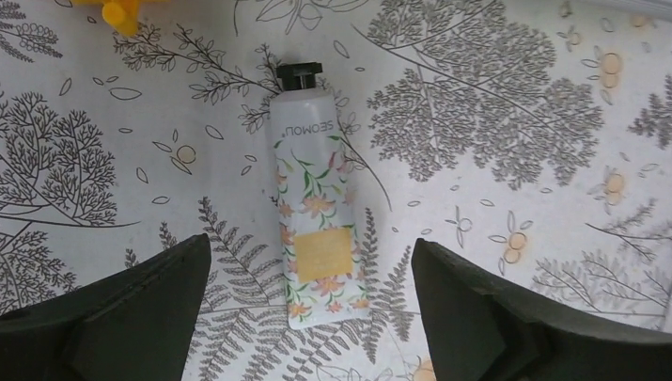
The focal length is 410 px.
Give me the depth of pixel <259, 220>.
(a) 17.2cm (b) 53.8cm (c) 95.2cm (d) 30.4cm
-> (a) 17.2cm
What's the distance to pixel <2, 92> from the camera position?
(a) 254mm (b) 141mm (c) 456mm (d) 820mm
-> (b) 141mm
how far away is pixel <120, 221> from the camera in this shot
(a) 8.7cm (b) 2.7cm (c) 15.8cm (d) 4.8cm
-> (c) 15.8cm
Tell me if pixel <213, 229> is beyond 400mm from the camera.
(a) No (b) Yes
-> (a) No
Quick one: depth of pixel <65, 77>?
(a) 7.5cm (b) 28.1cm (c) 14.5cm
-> (c) 14.5cm
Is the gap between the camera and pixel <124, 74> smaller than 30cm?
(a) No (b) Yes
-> (b) Yes
